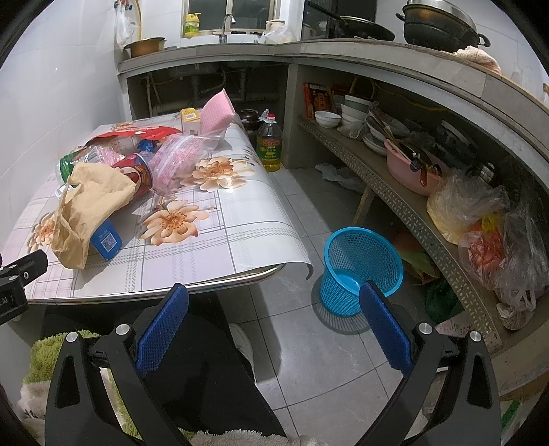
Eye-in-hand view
Distance from the shelf at x=394, y=178 to the small blue pack at x=106, y=240?

The distance is about 73.6 cm.

Identify the one closer to the camera: the shelf at x=394, y=178 or the small blue pack at x=106, y=240.

The small blue pack, I think.

how far away is the oil bottle at x=269, y=144 from the camera in this shot

Roughly 113.8 cm from the viewpoint.

